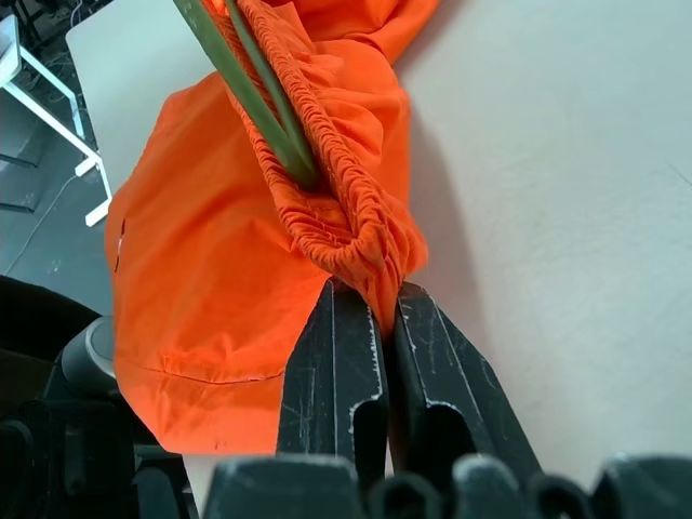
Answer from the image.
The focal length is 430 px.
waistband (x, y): (362, 243)
